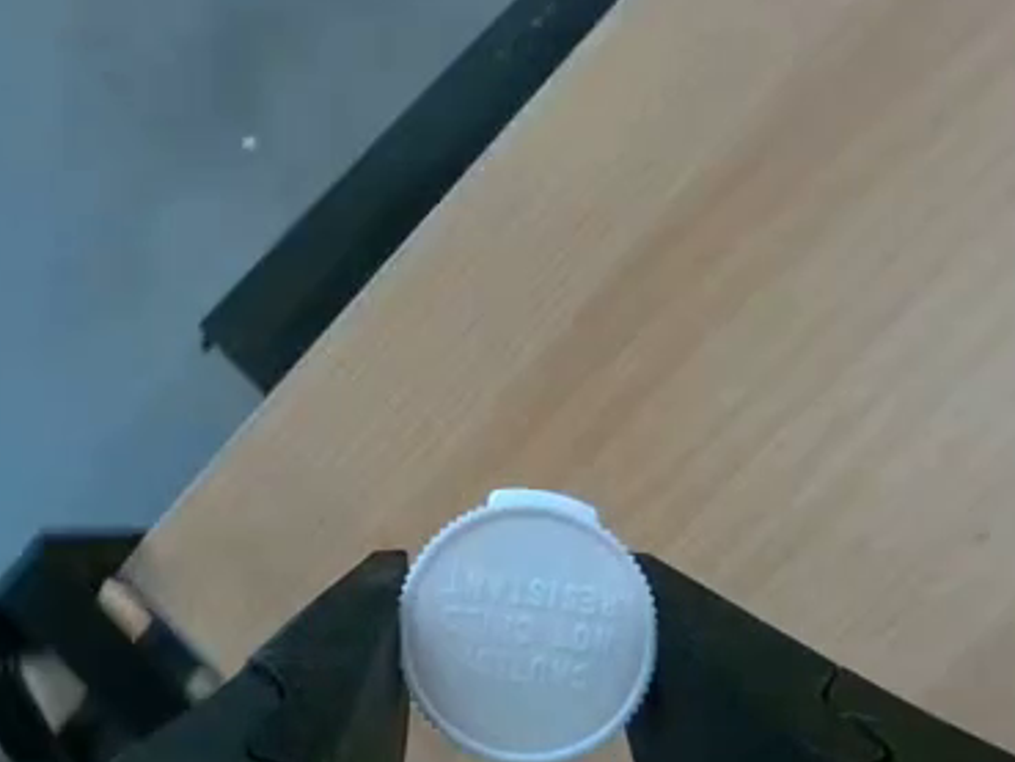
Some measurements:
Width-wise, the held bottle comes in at 26 mm.
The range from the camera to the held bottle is 90 mm.
